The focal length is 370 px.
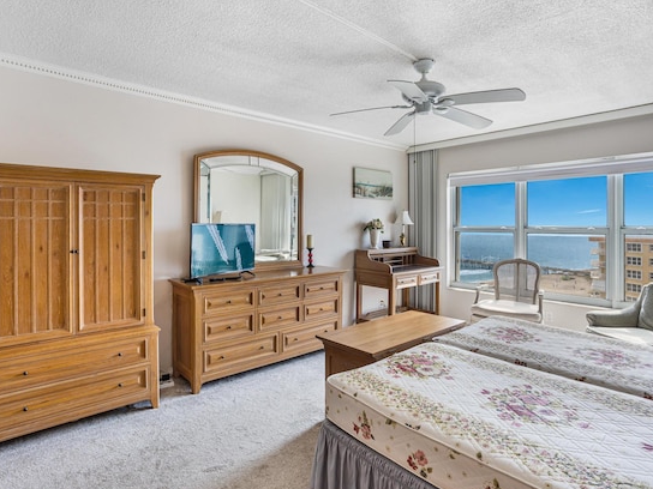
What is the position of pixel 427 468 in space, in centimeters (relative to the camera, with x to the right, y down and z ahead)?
(35, 78, 130)

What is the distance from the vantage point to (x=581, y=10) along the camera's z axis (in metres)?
1.99

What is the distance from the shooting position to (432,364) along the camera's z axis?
188cm

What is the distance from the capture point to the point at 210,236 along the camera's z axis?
3163 millimetres

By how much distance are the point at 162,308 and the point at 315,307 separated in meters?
1.41

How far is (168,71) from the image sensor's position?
2708 mm

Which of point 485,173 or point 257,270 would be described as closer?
point 257,270

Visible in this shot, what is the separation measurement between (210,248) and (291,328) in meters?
1.07

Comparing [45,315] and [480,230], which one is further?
[480,230]

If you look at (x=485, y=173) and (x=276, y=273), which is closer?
(x=276, y=273)

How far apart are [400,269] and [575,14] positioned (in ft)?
10.2

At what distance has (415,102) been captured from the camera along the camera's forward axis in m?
2.67

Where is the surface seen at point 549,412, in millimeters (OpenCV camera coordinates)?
(845, 642, 1436)

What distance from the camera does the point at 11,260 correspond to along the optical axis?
7.12 feet

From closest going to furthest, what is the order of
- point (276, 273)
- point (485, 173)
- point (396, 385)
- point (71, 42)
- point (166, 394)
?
point (396, 385) → point (71, 42) → point (166, 394) → point (276, 273) → point (485, 173)

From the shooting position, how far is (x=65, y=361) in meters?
2.31

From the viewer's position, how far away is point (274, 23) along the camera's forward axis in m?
2.10

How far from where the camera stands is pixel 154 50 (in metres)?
2.41

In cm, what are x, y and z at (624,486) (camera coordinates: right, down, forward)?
(81, 66, 103)

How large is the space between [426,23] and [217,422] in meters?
2.80

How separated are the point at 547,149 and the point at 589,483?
13.4 ft

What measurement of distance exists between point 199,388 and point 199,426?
0.52 m

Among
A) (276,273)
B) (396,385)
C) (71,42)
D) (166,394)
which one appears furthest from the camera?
(276,273)
